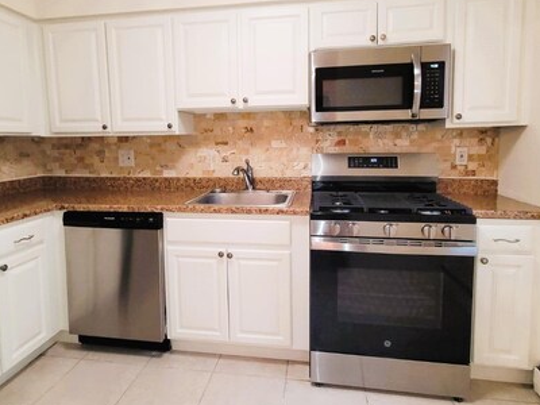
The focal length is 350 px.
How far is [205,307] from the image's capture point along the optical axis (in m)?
2.04

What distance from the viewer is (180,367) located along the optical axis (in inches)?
80.0

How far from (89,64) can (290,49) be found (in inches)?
50.6

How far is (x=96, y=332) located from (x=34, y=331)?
32cm

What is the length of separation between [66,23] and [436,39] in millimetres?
2237

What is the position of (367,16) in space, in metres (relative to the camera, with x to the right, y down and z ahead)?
(0.54, -1.04, 1.90)

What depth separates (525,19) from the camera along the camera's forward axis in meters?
1.82

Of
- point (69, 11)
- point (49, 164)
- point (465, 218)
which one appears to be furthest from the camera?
point (49, 164)

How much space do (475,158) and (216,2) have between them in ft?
6.07

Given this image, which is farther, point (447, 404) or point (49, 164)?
point (49, 164)

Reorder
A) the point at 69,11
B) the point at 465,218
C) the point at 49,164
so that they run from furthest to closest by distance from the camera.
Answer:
the point at 49,164 → the point at 69,11 → the point at 465,218

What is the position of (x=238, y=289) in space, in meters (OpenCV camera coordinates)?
(-0.18, 0.47, 1.99)

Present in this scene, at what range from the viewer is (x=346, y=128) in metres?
2.29

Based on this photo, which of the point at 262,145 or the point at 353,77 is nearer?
the point at 353,77

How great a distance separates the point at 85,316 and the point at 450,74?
2.50 metres

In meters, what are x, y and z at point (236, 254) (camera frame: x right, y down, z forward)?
(-0.19, 0.28, 1.95)

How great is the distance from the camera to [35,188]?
257 centimetres

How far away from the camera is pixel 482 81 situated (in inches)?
74.8

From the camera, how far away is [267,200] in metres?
2.37

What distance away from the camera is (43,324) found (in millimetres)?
2045

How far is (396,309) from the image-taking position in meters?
1.78

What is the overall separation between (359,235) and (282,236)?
399 millimetres

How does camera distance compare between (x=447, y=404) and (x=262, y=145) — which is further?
(x=262, y=145)
